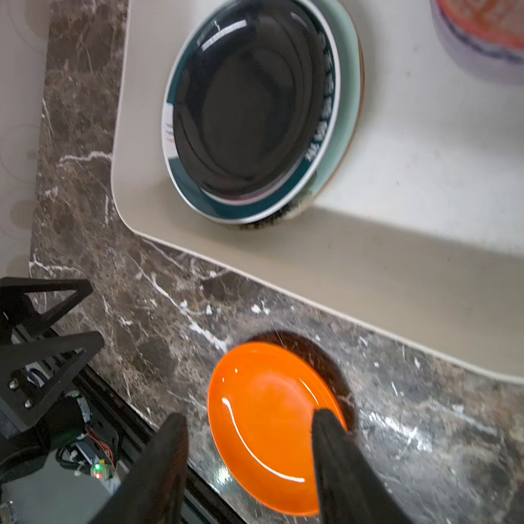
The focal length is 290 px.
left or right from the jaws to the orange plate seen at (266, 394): right
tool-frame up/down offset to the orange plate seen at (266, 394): 16.0 cm down
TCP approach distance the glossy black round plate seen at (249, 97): 23.4 cm
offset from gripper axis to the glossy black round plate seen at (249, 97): 0.2 cm right, 9.1 cm up
